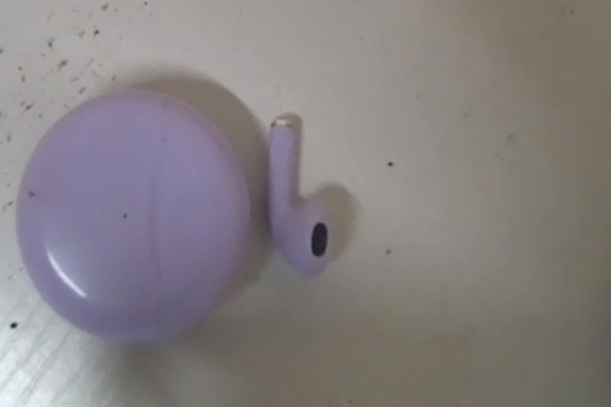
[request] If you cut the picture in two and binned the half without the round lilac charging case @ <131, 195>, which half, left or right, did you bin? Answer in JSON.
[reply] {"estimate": "right"}
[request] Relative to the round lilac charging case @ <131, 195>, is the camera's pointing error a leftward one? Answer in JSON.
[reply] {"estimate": "no"}
